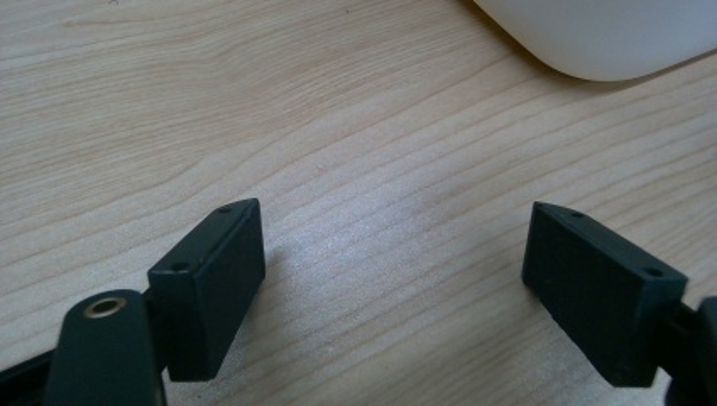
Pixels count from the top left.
Question: In this image, is the spot at x=332, y=58 over 20 cm away from the camera? Answer in JSON.
Answer: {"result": false}

Question: In this image, is the spot at x=349, y=185 over 30 cm away from the camera? Answer in JSON.
Answer: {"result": false}

Question: In this image, is the spot at x=163, y=315 over 10 cm away from the camera? Answer in JSON.
Answer: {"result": false}

Question: In this image, is the spot at x=486, y=41 over 21 cm away from the camera? Answer in JSON.
Answer: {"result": false}

Question: In this image, is the spot at x=386, y=192 over 20 cm away from the camera? Answer in JSON.
Answer: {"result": false}

Question: In this image, is the spot at x=256, y=60 over 7 cm away from the camera? Answer in JSON.
Answer: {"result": true}

Question: Checking: how far is the spot at x=271, y=176 from my camera right now (cm)? Answer in JSON.
Answer: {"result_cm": 12.0}

